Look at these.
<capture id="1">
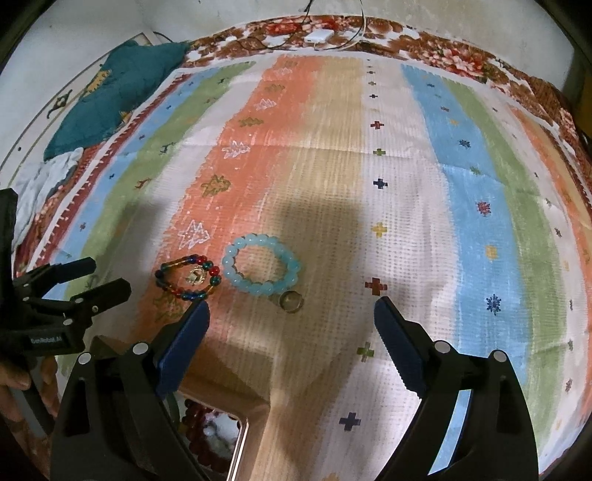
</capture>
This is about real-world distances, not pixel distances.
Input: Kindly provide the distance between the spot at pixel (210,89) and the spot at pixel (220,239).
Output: ~42.1cm
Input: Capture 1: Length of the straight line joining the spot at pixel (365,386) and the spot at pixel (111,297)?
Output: ~19.9cm
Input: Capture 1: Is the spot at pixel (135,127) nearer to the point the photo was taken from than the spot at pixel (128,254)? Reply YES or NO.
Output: NO
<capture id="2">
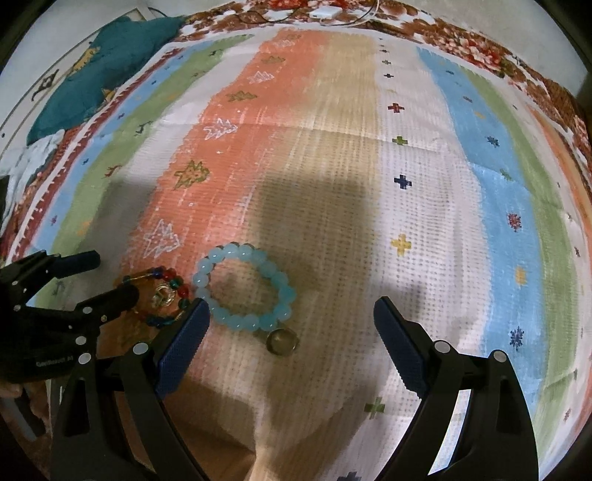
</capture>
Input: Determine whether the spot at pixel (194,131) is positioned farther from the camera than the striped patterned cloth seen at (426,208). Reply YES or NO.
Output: YES
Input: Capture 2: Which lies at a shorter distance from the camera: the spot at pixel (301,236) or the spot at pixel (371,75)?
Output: the spot at pixel (301,236)
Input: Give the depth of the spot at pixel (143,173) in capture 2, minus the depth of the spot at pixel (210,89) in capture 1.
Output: -21.3cm
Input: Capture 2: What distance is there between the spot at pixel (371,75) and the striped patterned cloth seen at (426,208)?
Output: ~23.7cm
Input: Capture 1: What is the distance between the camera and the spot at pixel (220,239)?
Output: ~22.6cm
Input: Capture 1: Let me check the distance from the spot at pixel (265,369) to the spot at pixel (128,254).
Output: ~21.5cm
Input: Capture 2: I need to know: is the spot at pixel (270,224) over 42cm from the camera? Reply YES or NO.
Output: NO
